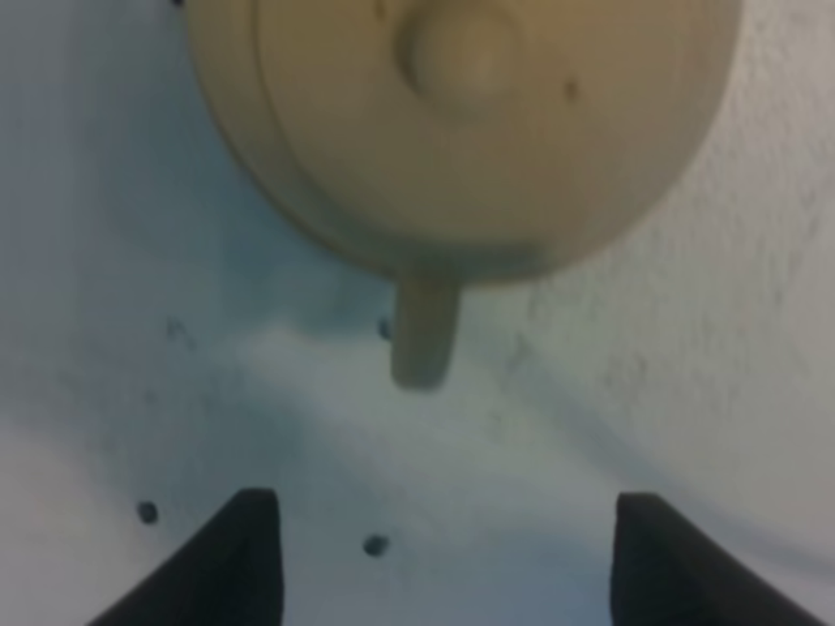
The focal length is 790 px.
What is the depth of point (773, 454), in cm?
22.8
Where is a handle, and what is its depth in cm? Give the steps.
Position in the image: (427, 300)
Endpoints: (395, 331), (453, 336)
Apparent size = √((453 − 395)² + (336 − 331)²) = 58 px
Actual size ≈ 1.6 cm
Depth = focal length × actual size ÷ apparent size = 790 × 1.6 ÷ 58 = 21.8 cm
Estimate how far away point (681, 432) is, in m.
0.226
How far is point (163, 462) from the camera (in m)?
0.231
